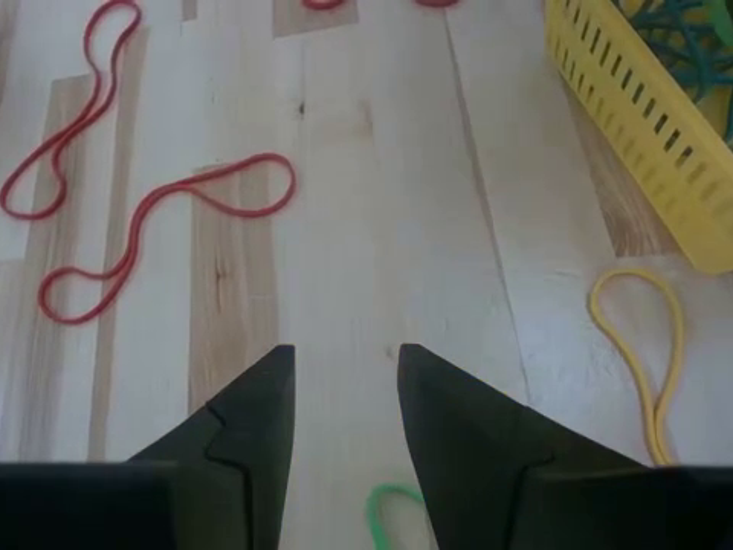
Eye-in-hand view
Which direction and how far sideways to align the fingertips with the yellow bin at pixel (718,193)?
From here, 0.12 meters right.
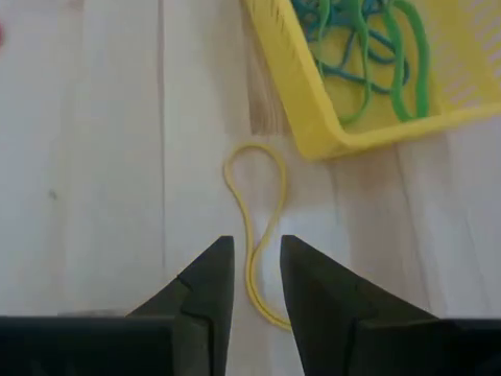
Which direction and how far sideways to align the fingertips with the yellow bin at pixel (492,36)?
From here, 0.11 meters right.
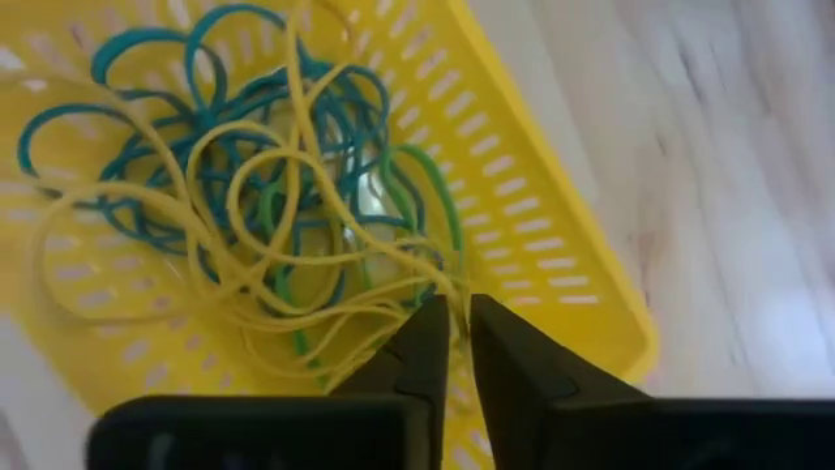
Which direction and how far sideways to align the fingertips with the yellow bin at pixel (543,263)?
From here, 0.03 meters right.
